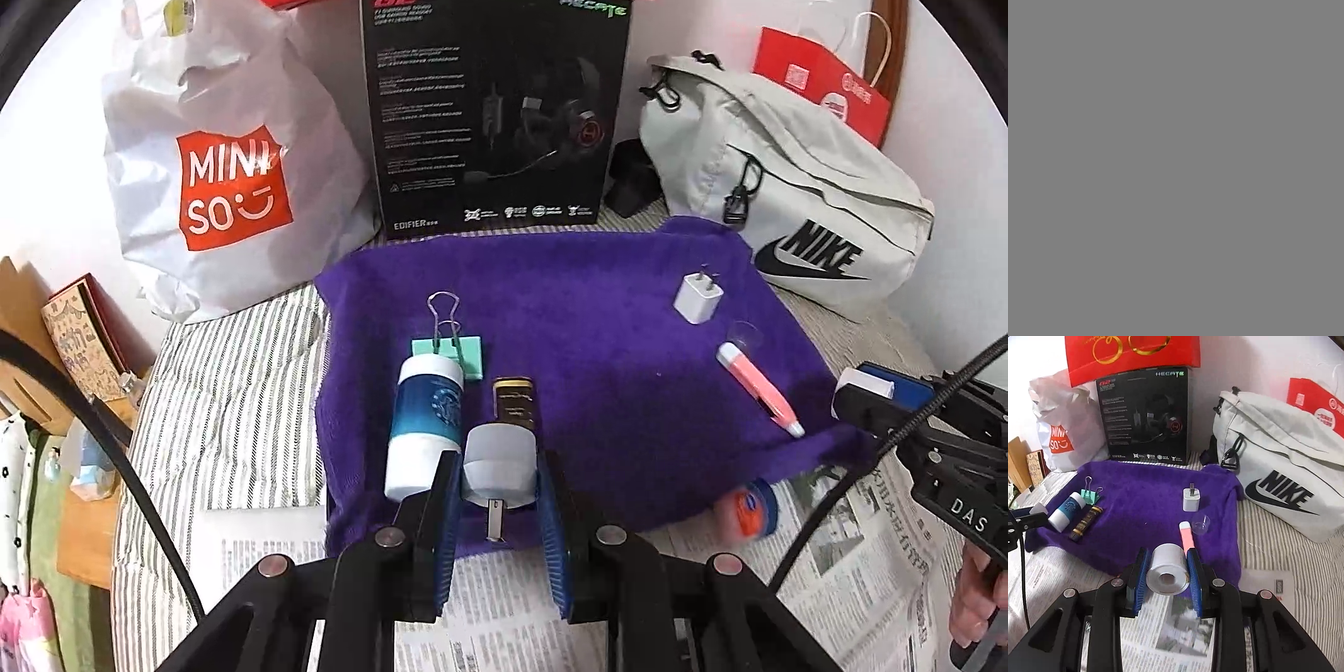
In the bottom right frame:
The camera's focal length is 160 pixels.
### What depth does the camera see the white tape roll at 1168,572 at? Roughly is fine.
10 cm.

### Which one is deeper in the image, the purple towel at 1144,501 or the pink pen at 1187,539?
The purple towel.

